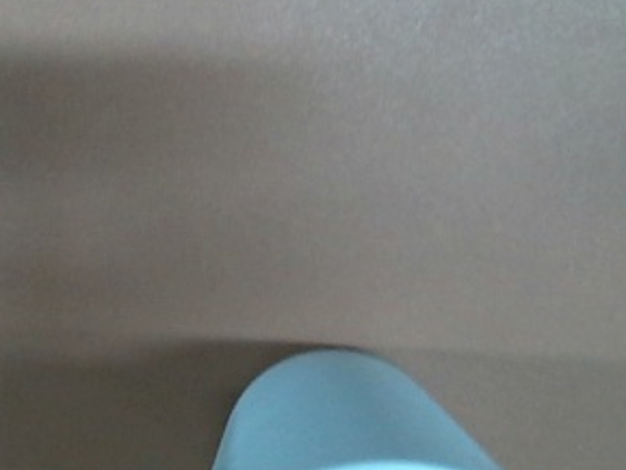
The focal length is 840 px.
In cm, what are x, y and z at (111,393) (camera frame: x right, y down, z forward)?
(-5.4, 4.3, 22.2)

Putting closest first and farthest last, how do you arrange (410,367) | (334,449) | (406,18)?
(334,449), (406,18), (410,367)

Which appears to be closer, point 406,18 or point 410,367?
point 406,18

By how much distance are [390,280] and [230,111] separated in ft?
0.20

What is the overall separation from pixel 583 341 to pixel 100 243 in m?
0.13

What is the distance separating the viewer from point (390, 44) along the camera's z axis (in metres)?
0.21

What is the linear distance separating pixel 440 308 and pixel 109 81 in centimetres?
10.3

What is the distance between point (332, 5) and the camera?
20.4cm

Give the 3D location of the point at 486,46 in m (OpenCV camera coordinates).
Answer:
(0.041, -0.045, 0.210)

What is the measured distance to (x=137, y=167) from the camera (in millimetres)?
209

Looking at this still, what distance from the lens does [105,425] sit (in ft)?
0.74

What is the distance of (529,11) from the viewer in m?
0.21

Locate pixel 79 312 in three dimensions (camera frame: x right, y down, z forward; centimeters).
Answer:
(-6.2, 2.1, 21.6)

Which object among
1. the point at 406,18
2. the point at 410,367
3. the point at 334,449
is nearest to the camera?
the point at 334,449

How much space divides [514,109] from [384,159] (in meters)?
0.03

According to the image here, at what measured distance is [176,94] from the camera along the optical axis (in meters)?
0.20

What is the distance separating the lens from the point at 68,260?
0.21m

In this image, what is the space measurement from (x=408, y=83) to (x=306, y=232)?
0.146 feet

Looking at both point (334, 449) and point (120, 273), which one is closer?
point (334, 449)

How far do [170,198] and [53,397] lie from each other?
0.211 ft

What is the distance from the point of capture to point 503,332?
22.8 cm

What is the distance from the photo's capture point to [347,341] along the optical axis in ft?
0.74

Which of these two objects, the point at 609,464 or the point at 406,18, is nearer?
the point at 406,18
